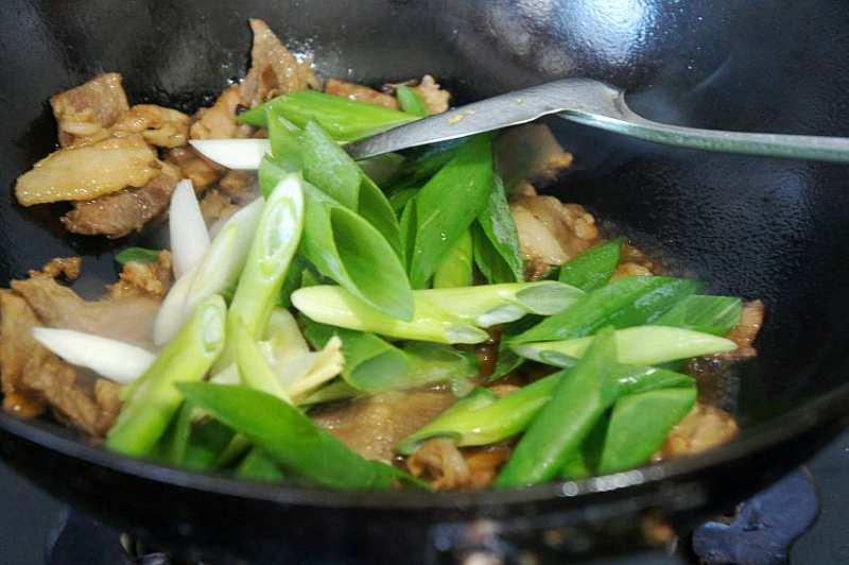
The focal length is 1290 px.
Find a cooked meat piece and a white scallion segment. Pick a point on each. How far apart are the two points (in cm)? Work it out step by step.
Cooked meat piece: pixel (92, 312), depth ≈ 34.4 cm
White scallion segment: pixel (636, 345), depth ≈ 32.3 cm
Offset across the image ≈ 14.2 cm
Depth offset = 34.4 - 32.3 = 2.1 cm
Total distance = sqrt(offset across the image^2 + depth offset^2) = sqrt(14.2^2 + 2.1^2) = 14.4 cm
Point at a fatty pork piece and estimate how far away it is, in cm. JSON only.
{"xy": [382, 420], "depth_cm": 32.4}
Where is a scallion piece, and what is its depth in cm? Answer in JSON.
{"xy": [290, 438], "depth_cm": 28.3}
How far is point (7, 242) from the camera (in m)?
0.36
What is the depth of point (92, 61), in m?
0.40
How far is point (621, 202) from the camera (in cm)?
39.7
